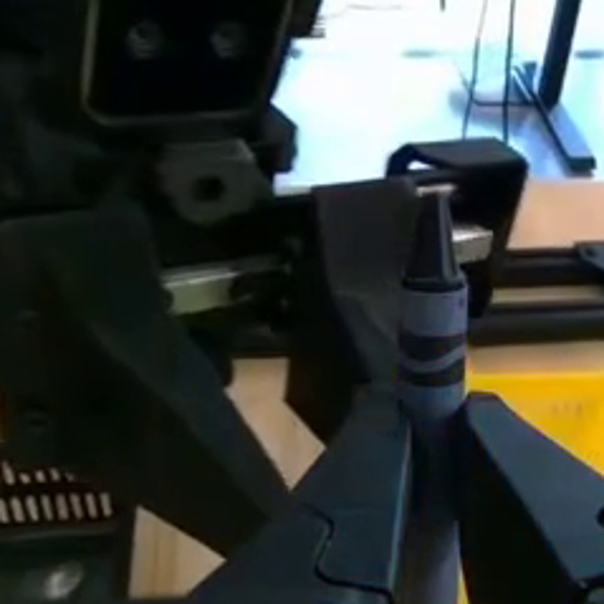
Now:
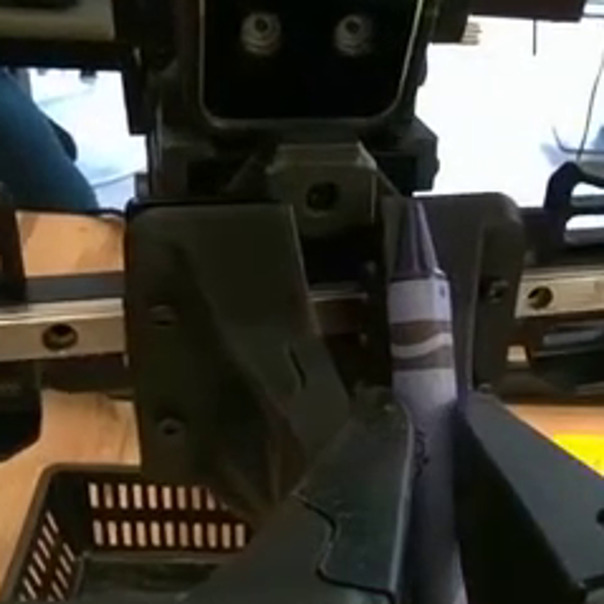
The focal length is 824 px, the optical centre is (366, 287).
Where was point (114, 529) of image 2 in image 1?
out of view
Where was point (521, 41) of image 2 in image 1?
out of view
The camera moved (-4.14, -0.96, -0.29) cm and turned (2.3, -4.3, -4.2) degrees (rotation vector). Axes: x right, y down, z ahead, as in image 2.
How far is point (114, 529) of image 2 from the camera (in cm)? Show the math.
Same point in image 1: out of view, so can't triangulate
Depth by eye: about 39.6 cm
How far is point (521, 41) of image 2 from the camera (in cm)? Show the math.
Same point in image 1: out of view, so can't triangulate
Depth by eye: about 313.5 cm
